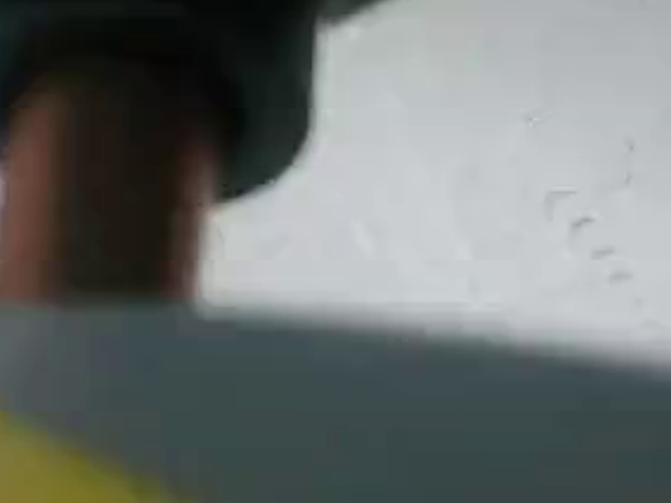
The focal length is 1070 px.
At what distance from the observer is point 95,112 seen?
0.068 metres

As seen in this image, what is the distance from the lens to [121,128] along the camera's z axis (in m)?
0.068

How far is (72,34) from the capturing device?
0.224ft

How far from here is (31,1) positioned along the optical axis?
0.221 feet

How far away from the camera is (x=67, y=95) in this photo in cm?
6.9

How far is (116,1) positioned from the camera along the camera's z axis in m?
0.067
